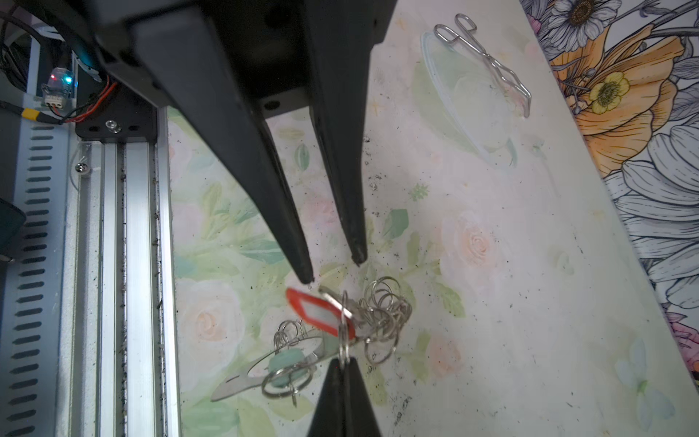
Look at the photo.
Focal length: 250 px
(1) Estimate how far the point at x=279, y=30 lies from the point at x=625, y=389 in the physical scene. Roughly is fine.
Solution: 575 millimeters
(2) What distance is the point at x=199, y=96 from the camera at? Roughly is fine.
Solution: 65 millimeters
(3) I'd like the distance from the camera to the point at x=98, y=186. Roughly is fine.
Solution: 254 millimeters
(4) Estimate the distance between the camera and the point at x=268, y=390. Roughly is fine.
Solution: 244 millimeters
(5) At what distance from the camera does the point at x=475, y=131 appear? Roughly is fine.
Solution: 409 millimeters
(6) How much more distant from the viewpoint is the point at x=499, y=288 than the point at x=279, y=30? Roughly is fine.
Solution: 267 millimeters
